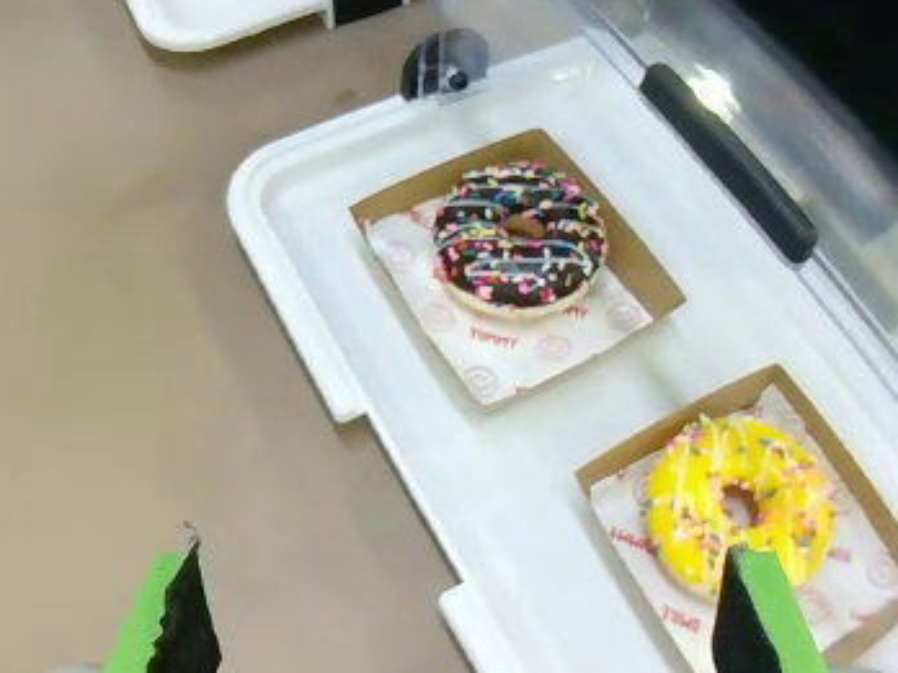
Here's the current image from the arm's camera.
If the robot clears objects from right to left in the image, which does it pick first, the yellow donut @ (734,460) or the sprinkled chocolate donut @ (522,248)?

the yellow donut

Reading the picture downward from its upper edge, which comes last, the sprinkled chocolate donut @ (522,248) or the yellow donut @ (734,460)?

the yellow donut

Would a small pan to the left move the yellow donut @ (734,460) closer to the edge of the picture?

yes

